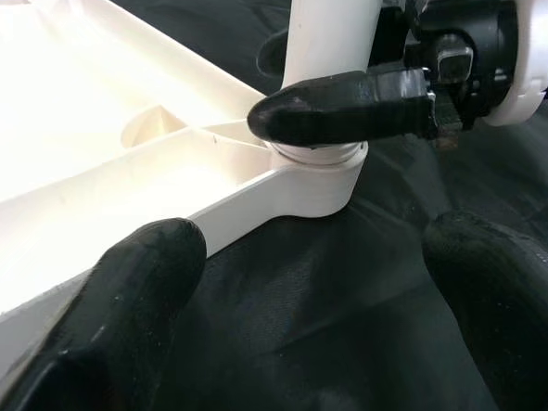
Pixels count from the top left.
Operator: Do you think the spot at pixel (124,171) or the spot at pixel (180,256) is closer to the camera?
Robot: The spot at pixel (180,256)
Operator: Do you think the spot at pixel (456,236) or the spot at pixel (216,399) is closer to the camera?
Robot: The spot at pixel (456,236)
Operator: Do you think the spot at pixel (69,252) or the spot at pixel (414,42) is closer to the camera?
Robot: The spot at pixel (414,42)
